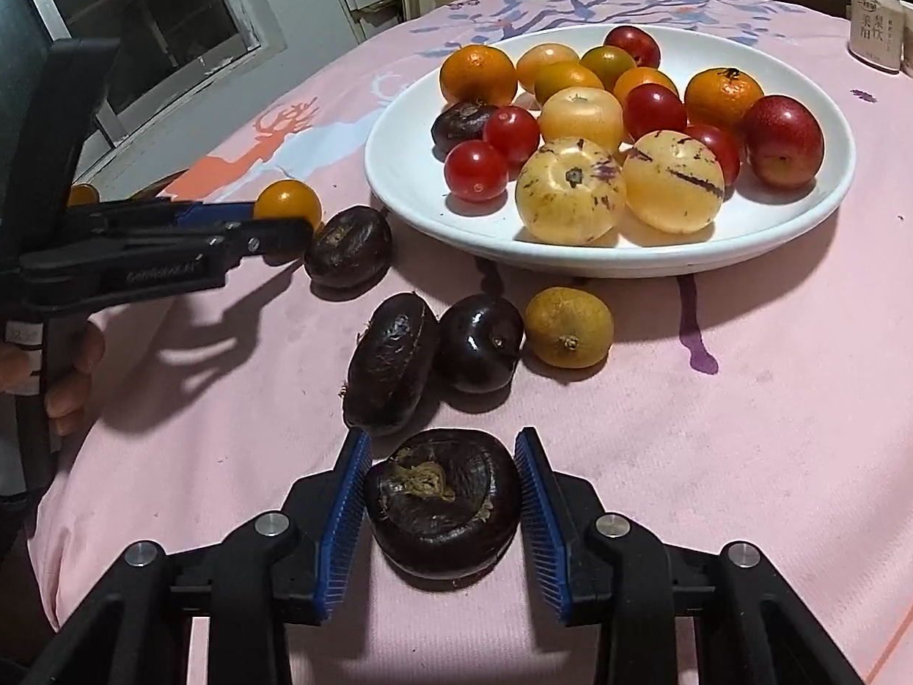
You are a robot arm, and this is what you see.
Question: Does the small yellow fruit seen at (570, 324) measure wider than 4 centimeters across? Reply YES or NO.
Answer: NO.

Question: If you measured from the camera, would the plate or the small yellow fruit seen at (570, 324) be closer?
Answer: The small yellow fruit.

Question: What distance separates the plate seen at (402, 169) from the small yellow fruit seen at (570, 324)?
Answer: 13.1 centimeters.

